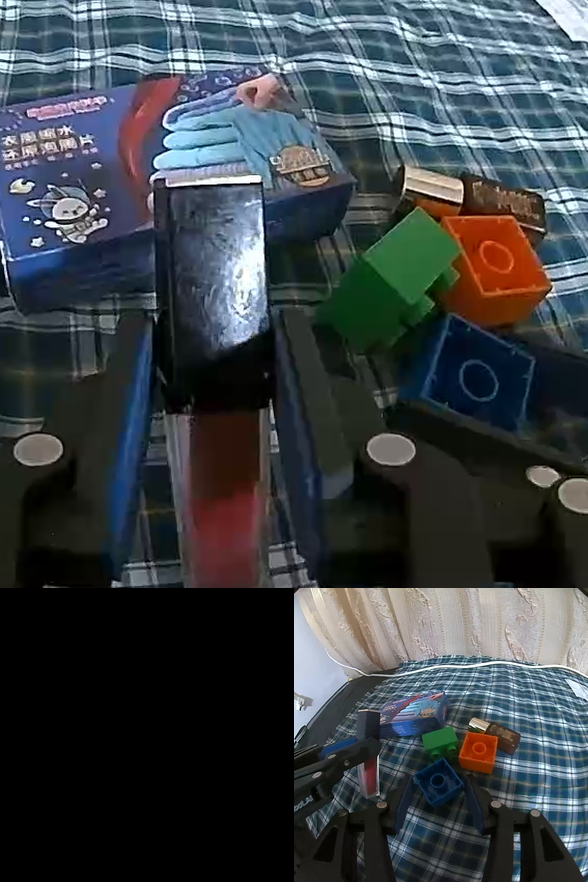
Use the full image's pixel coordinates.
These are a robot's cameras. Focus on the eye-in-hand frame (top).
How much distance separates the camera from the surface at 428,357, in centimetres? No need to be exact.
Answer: Close to 17 centimetres.
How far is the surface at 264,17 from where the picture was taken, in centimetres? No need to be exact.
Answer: I'd estimate 28 centimetres.
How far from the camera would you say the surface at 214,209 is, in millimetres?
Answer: Roughly 111 millimetres from the viewpoint.
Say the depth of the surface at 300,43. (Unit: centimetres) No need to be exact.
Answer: 27 centimetres, roughly.
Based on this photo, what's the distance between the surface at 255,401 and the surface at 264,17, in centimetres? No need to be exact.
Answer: Somewhere around 22 centimetres.
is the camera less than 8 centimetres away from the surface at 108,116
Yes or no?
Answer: No
